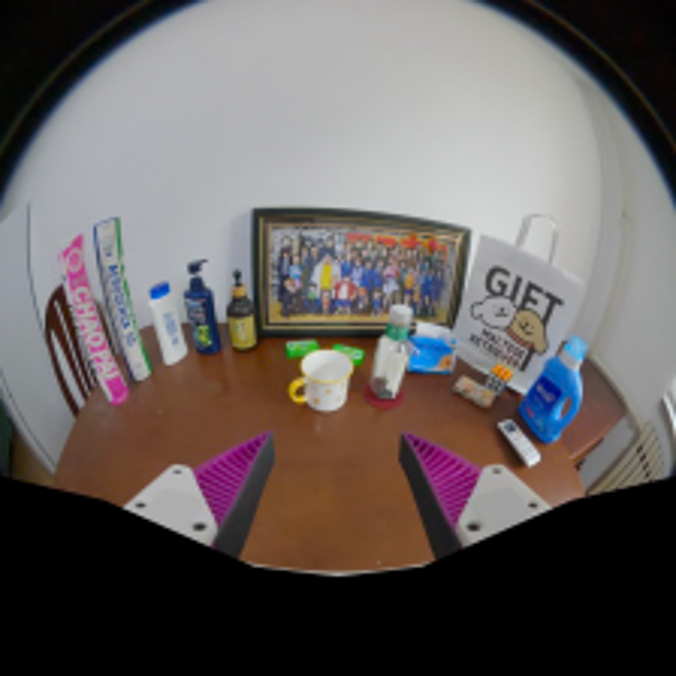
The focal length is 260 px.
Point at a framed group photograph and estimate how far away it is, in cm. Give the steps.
Location: (360, 267)
Opposite edges: (362, 212), (362, 333)
Apparent size = 333 - 212 = 121 px
Real size ~ 32.6 cm
Depth = focal length * real size / apparent size = 260 * 32.6 / 121 = 70.0 cm
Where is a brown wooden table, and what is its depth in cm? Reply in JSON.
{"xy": [303, 484], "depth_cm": 36.9}
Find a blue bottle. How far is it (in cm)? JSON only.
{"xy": [556, 390], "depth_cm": 40.6}
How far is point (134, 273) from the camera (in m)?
0.614
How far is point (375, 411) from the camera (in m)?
0.517
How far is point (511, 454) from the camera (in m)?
0.420
